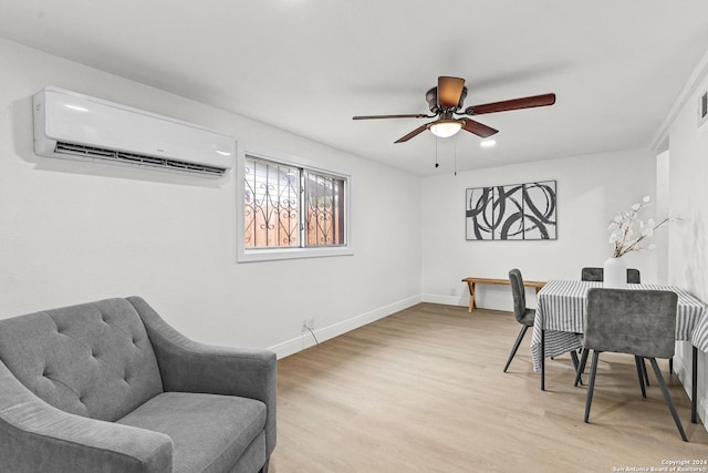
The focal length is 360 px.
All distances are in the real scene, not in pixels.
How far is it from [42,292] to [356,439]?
205 centimetres

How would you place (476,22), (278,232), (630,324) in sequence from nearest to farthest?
(476,22) < (630,324) < (278,232)

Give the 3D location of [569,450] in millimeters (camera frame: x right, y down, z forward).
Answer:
(1228, 1219, 2082)

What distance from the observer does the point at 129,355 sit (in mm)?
1810

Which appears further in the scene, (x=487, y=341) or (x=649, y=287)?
(x=487, y=341)

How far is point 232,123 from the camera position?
325cm

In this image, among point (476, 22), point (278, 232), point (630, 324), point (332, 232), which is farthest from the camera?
point (332, 232)

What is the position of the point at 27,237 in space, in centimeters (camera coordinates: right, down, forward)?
(-185, 1, 207)

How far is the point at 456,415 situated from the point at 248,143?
2.82m

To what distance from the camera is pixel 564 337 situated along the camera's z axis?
3168 millimetres

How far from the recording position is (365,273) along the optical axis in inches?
200

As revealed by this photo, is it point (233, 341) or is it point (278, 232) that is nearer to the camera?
point (233, 341)

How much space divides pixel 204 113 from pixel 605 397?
12.6ft

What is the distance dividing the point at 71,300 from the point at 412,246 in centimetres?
493

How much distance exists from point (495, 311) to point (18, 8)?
5.96 meters

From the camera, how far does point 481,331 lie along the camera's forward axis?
4.64 meters

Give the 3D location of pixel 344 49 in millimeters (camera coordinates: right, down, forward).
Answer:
(-55, -1100, 2146)

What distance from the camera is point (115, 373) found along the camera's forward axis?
67.1 inches

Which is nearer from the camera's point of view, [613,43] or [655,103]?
[613,43]

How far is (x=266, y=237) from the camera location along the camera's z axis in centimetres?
373

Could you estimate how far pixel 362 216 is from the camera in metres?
5.03

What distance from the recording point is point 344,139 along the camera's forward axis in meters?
4.06

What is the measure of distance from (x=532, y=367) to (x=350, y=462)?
7.10ft
